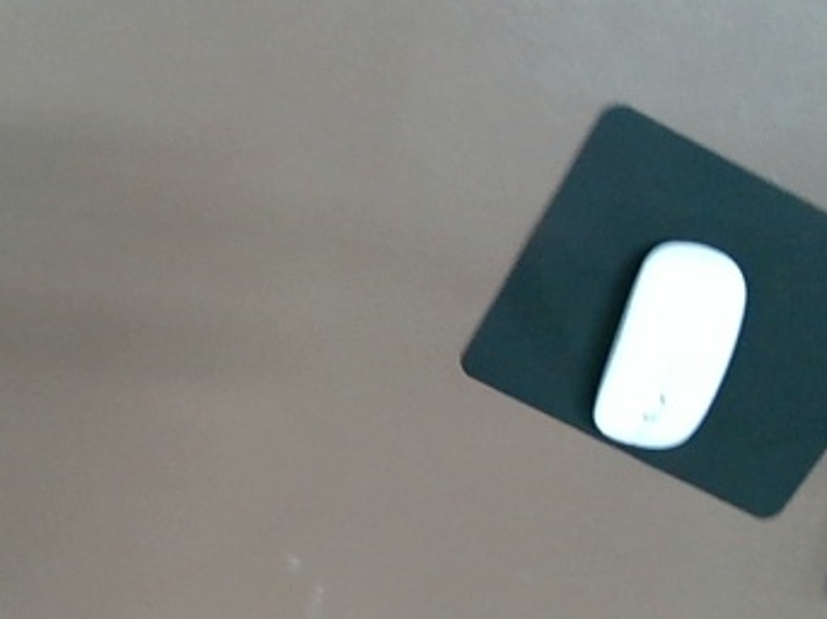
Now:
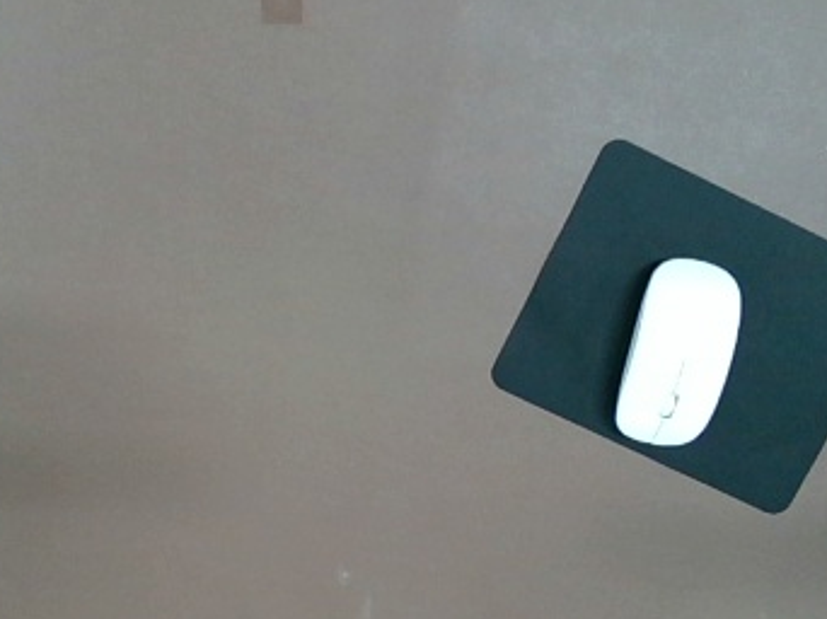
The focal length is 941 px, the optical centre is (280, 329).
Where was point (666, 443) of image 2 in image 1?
[650, 445]
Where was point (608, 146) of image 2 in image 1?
[606, 111]
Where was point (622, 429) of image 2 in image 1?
[602, 427]
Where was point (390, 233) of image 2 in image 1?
[353, 203]
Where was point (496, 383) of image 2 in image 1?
[466, 370]
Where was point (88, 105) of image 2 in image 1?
[13, 50]
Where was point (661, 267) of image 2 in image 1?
[657, 251]
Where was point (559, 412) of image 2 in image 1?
[535, 404]
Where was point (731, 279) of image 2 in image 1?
[736, 268]
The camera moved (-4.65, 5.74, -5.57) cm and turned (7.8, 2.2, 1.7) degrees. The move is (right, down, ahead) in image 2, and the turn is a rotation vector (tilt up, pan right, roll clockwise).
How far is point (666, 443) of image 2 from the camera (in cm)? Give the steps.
Match in image 1: (650, 445)
Lens distortion: small
Corrected for the turn = (650, 445) rotated by (-7.8, -2.2, -1.7) degrees = (623, 565)
Parallax in y = 565 - 443 = 122 px
Pixels from centre = 565 - 329 = 236 px
Depth = (focal length · move down - pixels from centre · move ahead) / parallax = (941 · 5.74 - 236 · (-5.57)) / 122 = (5401.34 - (-1314.52)) / 122 = 6715.86 / 122 = 55.0 cm
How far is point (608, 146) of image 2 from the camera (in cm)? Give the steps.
Match in image 1: (606, 111)
Lens distortion: small
Corrected for the turn = (606, 111) rotated by (-7.8, -2.2, -1.7) degrees = (555, 236)
Parallax in y = 236 - 146 = 90 px
Pixels from centre = 236 - 329 = -93 px
Depth = (focal length · move down - pixels from centre · move ahead) / parallax = (941 · 5.74 - (-93) · (-5.57)) / 90 = (5401.34 - 518.01) / 90 = 4883.33 / 90 = 54.3 cm
